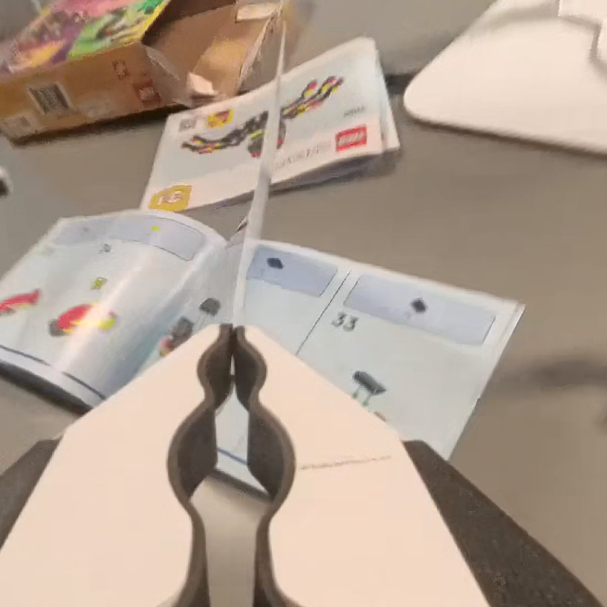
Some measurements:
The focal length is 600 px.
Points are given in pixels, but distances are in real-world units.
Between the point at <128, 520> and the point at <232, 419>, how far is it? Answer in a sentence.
My estimate is 13.9 cm.

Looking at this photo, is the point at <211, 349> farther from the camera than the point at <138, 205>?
No.

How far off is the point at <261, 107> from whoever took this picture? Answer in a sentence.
I'd say 37.3 cm.

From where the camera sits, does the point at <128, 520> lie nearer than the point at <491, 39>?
Yes.

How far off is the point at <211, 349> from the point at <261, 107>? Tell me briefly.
Around 28.1 cm, point to point.

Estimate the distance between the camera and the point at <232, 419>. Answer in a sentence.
The depth is 21.5 cm.

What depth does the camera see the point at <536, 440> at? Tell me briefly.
Maybe 19.1 cm.

